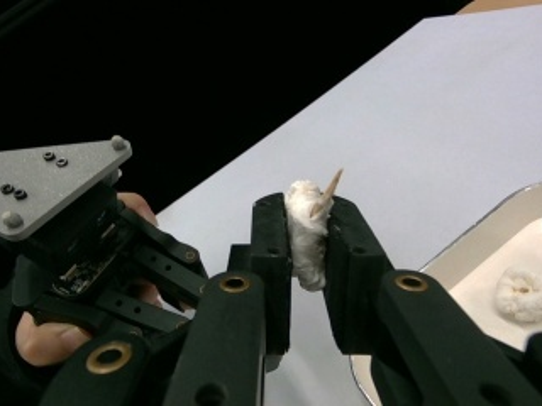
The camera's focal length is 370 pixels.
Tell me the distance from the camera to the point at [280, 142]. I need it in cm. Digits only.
45.5
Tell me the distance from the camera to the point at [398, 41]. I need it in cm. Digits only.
50.7
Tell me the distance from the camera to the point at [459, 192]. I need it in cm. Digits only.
23.9
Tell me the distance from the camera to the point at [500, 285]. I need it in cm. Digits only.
16.8
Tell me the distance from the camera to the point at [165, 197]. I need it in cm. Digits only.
112.7
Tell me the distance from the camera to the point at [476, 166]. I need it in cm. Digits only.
24.8
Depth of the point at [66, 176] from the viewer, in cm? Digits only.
15.1
